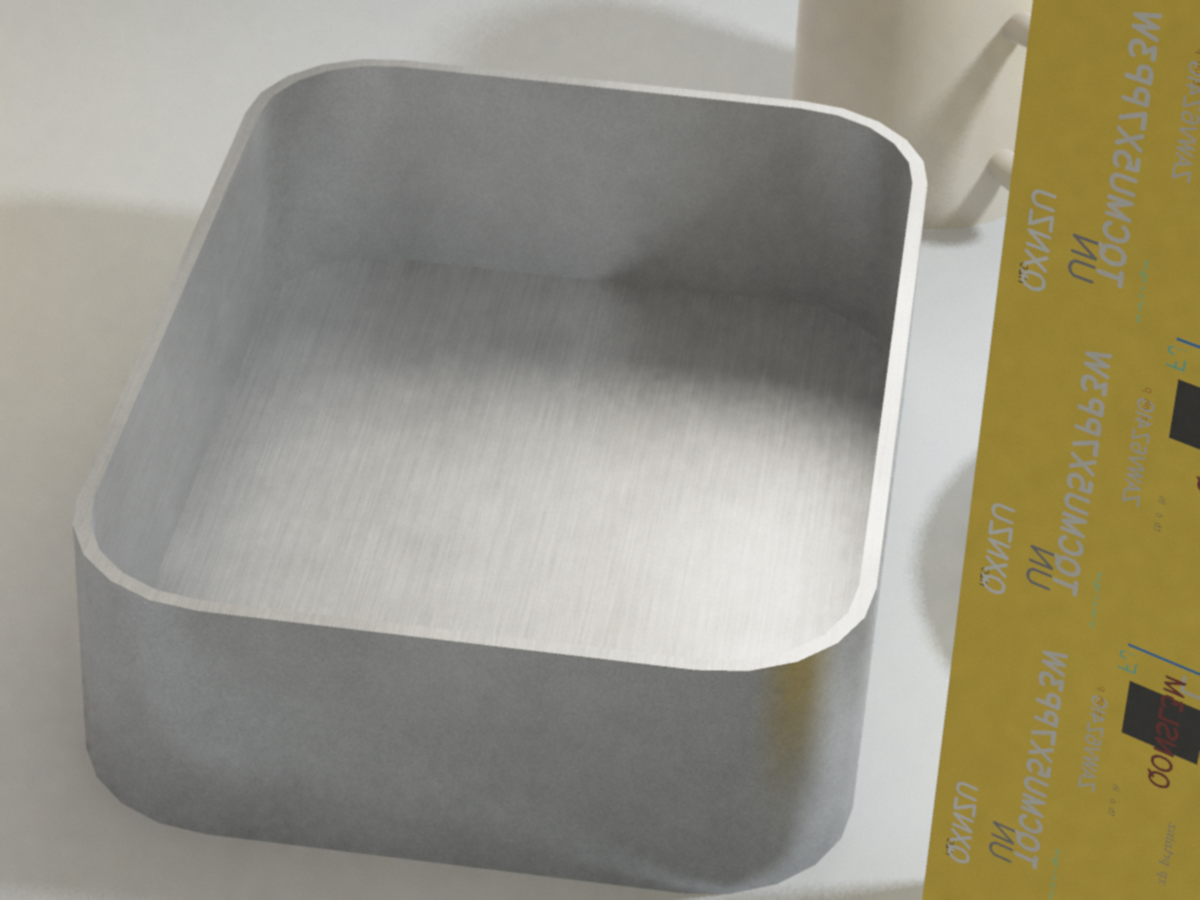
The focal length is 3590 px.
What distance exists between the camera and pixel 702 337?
1065 millimetres

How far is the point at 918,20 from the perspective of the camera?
108.3 cm

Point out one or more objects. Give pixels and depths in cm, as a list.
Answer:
- bin [510,466]: 100.9 cm

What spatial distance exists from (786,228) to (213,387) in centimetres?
18.1

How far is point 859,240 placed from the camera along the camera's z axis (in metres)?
1.059

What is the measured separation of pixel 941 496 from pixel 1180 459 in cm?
28.6

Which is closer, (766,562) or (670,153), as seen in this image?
(766,562)

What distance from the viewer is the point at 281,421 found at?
1.022 metres

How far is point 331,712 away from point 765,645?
0.467ft

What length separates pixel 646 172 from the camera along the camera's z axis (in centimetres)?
106.4

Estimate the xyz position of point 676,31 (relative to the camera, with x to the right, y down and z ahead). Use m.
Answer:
(0.026, -0.143, 1.222)

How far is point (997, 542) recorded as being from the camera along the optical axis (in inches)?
30.09

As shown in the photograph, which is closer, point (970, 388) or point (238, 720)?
point (238, 720)

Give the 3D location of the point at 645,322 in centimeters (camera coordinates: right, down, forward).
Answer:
(1.4, -3.8, 107.1)

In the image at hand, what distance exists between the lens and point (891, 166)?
1.035 meters

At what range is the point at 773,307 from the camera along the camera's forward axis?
1080 mm

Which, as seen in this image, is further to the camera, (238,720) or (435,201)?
(435,201)
